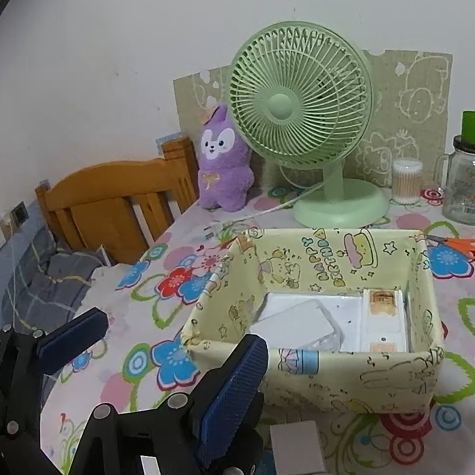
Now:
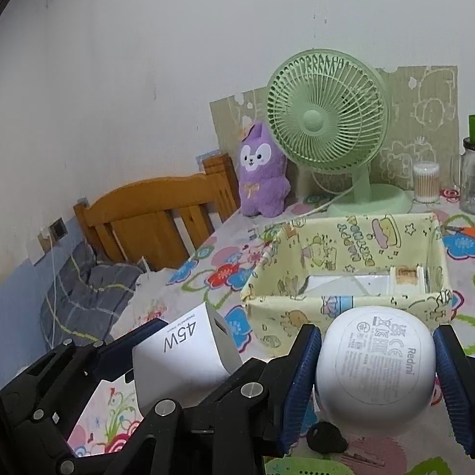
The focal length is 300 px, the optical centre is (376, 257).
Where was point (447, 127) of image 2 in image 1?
[434, 120]
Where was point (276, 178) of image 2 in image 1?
[239, 168]
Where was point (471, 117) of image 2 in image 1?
[466, 114]
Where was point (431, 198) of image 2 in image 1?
[410, 199]
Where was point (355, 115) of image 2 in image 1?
[332, 103]
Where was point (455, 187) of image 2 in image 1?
[439, 189]
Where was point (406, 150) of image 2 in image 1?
[386, 144]
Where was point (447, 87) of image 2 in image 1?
[438, 77]
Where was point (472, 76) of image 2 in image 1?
[468, 67]
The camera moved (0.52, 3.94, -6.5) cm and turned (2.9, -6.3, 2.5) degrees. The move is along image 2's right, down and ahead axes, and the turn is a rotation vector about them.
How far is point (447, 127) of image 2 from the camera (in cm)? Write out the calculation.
In image 1: (434, 120)
Lens distortion: too large to triangulate
Estimated depth ≈ 59.5 cm
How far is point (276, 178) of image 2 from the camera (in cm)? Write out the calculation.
In image 1: (239, 168)
Lens distortion: too large to triangulate
Estimated depth ≈ 61.7 cm
